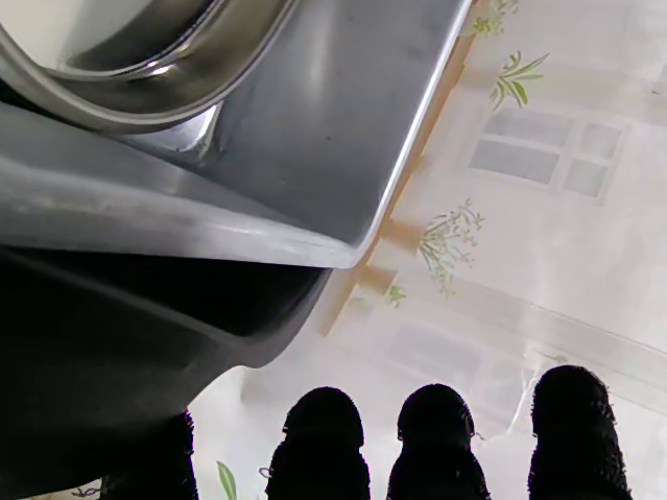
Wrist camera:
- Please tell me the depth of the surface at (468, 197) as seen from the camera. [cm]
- ~59.5 centimetres
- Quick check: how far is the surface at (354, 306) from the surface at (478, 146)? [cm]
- ~22.0 centimetres
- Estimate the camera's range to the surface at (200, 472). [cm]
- ~59.4 centimetres
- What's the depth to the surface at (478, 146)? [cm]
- ~60.9 centimetres
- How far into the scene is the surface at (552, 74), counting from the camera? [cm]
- ~59.3 centimetres
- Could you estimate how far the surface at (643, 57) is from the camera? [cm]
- ~55.2 centimetres
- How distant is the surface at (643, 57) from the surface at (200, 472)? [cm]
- ~61.7 centimetres
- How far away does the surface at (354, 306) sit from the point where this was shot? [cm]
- ~61.6 centimetres
